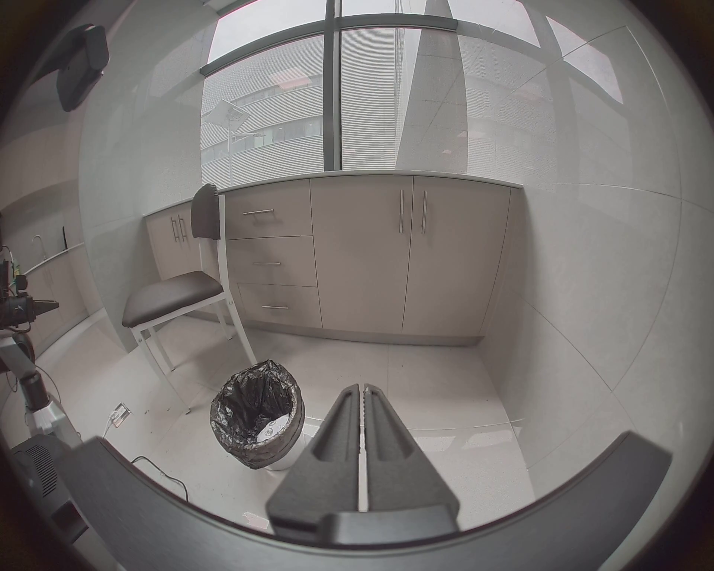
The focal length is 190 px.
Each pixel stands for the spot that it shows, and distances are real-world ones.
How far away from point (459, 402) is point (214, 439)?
3.012ft

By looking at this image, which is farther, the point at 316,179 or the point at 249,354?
the point at 249,354

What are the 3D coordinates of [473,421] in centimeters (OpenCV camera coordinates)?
(42.0, 49.2, 53.9)

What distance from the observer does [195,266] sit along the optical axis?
0.896 meters

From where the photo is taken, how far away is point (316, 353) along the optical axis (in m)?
0.915

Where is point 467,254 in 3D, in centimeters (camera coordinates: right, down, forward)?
(42.5, -12.0, 67.5)

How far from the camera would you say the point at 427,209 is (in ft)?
2.084

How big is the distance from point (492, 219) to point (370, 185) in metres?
0.469

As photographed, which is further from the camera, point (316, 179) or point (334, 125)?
point (334, 125)

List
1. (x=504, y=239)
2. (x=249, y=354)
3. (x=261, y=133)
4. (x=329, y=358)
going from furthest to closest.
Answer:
(x=261, y=133) → (x=329, y=358) → (x=249, y=354) → (x=504, y=239)

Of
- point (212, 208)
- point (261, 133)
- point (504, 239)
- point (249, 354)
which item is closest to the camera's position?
point (212, 208)

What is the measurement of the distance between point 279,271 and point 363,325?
17.91 inches

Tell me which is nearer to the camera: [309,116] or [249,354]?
[249,354]

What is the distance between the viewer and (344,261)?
0.764 metres

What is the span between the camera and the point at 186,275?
0.696 metres

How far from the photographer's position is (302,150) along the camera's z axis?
107.2 centimetres

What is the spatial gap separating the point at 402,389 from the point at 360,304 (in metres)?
0.397

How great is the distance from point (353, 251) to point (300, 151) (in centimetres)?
89.3

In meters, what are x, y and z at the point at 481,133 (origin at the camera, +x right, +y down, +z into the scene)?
(0.656, -0.802, 0.735)

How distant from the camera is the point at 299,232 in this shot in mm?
741

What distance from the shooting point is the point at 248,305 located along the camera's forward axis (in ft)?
3.087

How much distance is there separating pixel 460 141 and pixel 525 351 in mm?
1186

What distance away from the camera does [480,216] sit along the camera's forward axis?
61.2 centimetres
